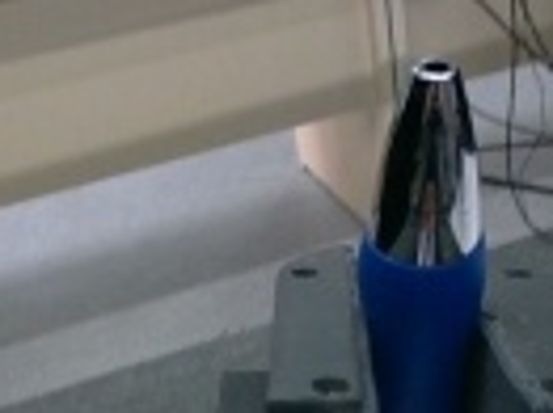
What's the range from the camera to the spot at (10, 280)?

2.02 m

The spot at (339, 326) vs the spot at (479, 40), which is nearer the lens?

the spot at (339, 326)

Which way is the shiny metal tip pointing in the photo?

Upward

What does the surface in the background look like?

It is a plain, pale grey surface with a beige bar across it.

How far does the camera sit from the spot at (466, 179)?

0.09 m

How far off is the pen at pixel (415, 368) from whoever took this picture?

0.09 m

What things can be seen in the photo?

A blue pen-like object with a shiny silver tip, grey gripper parts with holes, a beige bar and some thin dark wires.

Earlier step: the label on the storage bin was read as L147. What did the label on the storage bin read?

L147

